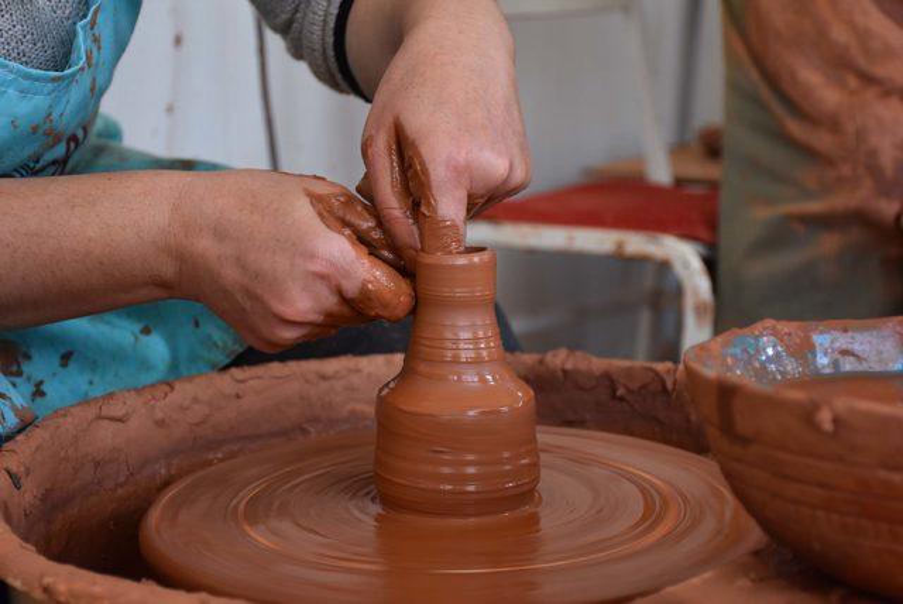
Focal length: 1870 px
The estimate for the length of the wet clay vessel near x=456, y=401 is 0.5 feet.
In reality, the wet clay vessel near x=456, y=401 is 0.3 feet wide.
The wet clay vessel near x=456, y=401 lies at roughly 3.3 feet from the camera.
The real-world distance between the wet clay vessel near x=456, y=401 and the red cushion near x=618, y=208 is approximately 3.1 feet.
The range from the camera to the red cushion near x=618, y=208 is 6.4 feet.
